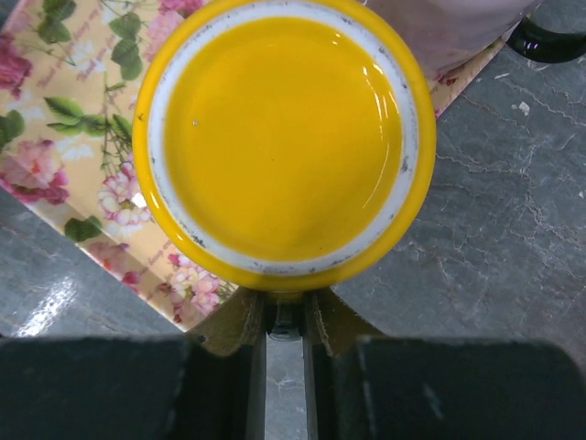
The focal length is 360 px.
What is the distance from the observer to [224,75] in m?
0.09

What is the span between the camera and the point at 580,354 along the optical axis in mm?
235

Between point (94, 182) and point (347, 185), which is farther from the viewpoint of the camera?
point (94, 182)

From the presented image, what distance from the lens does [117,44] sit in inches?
8.10

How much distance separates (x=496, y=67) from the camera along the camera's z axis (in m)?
0.20

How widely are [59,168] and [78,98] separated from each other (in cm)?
4.5

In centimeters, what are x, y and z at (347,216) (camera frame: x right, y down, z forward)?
(1.5, -0.1, 9.5)

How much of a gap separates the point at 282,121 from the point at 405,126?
0.102 ft

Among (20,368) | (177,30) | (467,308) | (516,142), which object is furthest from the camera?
(467,308)

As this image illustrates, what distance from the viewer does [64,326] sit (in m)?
0.25

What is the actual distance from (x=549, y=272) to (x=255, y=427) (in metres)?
0.23

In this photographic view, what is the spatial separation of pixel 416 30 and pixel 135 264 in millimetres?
204

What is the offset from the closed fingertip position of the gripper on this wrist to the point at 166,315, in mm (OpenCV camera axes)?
(-77, 39, 75)

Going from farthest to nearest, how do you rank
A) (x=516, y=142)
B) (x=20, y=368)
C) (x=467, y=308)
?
(x=467, y=308) → (x=516, y=142) → (x=20, y=368)

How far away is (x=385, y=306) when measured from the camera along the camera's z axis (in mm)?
235

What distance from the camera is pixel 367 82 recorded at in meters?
0.09

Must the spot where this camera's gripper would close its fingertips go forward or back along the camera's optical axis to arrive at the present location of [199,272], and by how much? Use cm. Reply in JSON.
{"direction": "forward", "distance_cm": 8.3}

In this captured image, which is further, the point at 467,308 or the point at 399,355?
the point at 467,308

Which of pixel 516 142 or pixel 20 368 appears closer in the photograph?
pixel 20 368

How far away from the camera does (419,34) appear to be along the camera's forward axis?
145mm

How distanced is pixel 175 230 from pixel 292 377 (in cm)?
19.0

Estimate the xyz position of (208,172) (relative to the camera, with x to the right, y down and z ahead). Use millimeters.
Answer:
(-22, -13, 94)

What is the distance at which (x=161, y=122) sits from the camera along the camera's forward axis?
8.9 centimetres

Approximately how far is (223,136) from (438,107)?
0.15 m

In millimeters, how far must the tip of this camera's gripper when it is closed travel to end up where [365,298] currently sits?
104

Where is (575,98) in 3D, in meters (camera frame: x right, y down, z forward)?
(0.164, -0.070, 0.204)

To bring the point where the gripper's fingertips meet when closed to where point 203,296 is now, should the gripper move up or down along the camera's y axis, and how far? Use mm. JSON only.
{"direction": "down", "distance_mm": 29}
